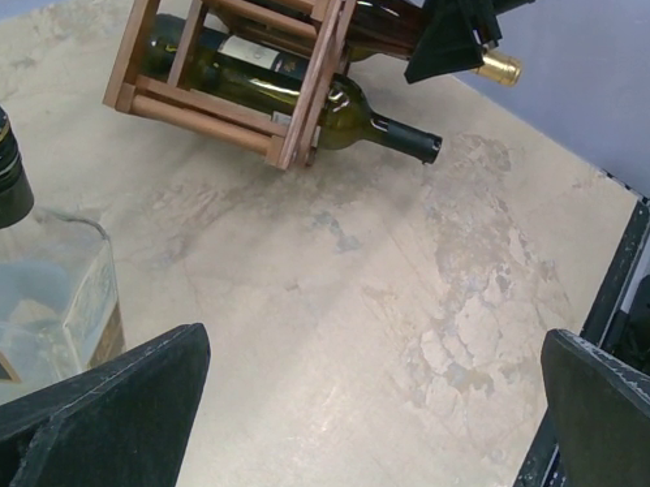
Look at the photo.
Where should a robot be, right or left of the wine rack at column 143, row 97, to pull it away from the side edge of the picture it's nearest?
Right.
Suppose the arm on whichever side of the frame is closer handles the wine rack at column 143, row 97. Is that the left-side arm?
Yes.
